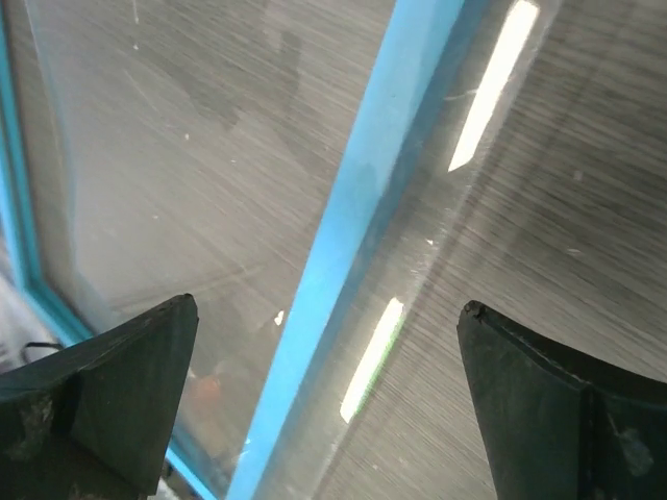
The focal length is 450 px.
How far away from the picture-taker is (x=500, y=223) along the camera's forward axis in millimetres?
155

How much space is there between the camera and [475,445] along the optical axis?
198mm

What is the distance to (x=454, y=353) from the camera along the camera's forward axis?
18.7cm

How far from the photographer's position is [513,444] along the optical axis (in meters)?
0.105

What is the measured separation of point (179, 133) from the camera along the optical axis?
246 millimetres

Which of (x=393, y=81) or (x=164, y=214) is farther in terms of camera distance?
(x=164, y=214)

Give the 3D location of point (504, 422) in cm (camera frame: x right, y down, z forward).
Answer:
(4.2, 4.2, 10.9)

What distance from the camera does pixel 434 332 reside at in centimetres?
19.0

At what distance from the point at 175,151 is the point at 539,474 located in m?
0.232

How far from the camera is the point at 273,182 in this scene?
21.5 cm

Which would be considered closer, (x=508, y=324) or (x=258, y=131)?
(x=508, y=324)

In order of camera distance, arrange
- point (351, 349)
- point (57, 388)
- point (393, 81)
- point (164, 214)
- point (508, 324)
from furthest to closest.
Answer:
point (164, 214) → point (351, 349) → point (393, 81) → point (508, 324) → point (57, 388)

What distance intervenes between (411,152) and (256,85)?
8.4 centimetres

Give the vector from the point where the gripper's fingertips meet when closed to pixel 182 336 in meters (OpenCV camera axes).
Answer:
(-0.044, 0.007, -0.010)

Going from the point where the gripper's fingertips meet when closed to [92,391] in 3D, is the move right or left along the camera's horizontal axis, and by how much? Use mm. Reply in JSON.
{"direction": "left", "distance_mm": 45}

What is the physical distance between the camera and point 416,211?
0.174 meters

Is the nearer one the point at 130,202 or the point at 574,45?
the point at 574,45

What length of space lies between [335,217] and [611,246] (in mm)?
92

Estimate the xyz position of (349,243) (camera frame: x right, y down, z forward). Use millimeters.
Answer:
(6, -3, 176)

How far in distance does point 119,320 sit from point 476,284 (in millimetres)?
332

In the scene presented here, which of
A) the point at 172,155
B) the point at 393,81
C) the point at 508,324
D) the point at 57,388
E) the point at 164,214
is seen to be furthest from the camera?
the point at 164,214

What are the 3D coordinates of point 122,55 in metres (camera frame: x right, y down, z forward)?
(-0.118, -0.109, 0.251)

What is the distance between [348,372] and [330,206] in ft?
0.329

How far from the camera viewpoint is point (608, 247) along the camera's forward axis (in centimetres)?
13.7

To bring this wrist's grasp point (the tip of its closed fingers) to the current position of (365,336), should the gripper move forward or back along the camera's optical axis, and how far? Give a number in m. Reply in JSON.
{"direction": "forward", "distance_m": 0.066}

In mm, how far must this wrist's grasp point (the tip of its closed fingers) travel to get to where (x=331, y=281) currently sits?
40

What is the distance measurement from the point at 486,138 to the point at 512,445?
0.308 feet
